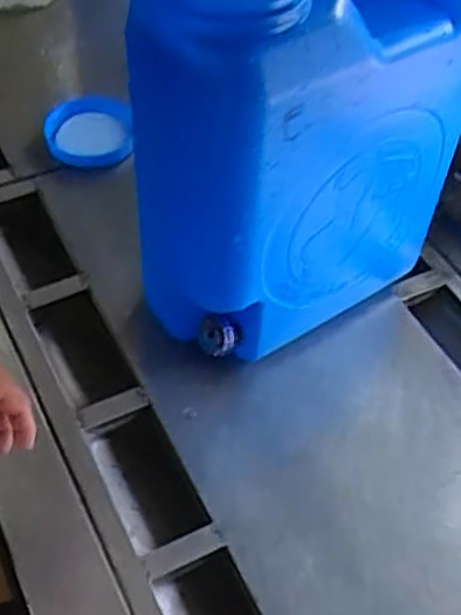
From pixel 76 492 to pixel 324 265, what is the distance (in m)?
0.340

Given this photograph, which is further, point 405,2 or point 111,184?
point 111,184

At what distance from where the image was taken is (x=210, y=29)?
21.76 inches

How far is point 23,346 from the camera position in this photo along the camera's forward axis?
894 mm

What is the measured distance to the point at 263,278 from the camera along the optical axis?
28.51 inches

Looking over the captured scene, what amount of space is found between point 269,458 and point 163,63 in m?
0.409

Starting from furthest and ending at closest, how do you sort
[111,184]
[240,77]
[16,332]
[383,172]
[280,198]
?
[111,184], [16,332], [383,172], [280,198], [240,77]

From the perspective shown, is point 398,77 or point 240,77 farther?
point 398,77

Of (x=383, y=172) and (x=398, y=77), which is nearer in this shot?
(x=398, y=77)

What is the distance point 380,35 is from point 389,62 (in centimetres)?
2.4

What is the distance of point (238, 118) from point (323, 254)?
0.206 m

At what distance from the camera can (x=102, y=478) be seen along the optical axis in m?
0.764

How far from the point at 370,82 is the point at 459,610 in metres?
0.481

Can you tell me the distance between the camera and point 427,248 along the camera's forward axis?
101.6cm

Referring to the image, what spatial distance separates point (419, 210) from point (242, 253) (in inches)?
10.70

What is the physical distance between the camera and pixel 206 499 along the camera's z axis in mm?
755

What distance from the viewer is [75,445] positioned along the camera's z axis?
78.7 centimetres

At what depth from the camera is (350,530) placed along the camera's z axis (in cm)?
74.0

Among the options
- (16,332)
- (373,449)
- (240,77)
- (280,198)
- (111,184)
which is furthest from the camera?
(111,184)

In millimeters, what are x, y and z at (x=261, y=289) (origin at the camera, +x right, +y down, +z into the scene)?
(30, -17, 739)

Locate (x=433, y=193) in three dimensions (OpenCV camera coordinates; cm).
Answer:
(23.1, -12.9, 86.5)

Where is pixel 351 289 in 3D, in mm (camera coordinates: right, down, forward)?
(139, -20, 867)

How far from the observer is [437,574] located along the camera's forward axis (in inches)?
28.12
